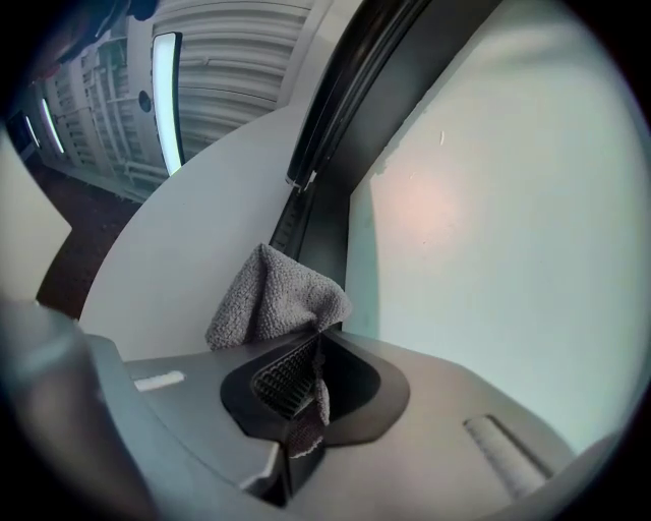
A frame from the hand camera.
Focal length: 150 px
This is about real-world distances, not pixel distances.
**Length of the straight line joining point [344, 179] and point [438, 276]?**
I get 20.3 cm.

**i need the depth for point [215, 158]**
Approximately 29.6 cm.

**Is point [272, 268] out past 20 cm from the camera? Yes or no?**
No

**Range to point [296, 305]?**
That's 10.3 cm.

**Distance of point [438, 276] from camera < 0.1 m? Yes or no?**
Yes

